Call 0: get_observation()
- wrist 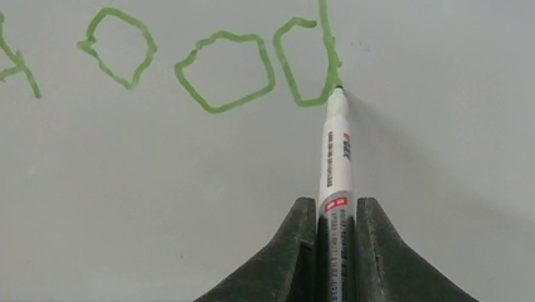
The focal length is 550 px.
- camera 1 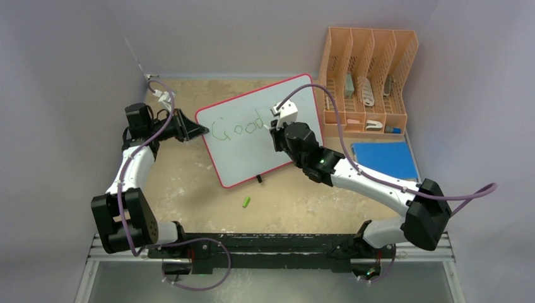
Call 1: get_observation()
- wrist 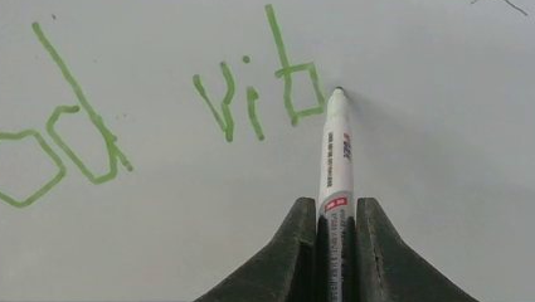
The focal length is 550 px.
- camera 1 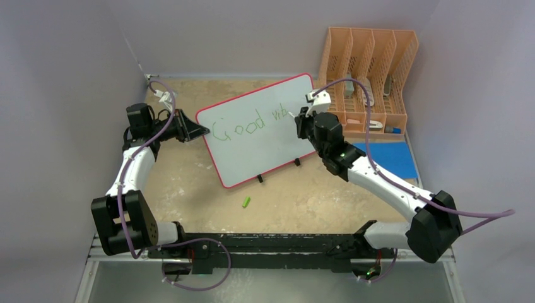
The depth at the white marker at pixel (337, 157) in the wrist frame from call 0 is 17.1 centimeters.
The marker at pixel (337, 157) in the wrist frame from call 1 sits 17.0 centimeters from the camera.
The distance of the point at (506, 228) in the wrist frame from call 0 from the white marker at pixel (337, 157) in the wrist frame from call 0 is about 11.5 centimeters.
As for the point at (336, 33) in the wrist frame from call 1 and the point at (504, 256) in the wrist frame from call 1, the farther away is the point at (504, 256) in the wrist frame from call 1.
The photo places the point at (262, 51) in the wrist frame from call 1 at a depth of 21.7 centimeters.
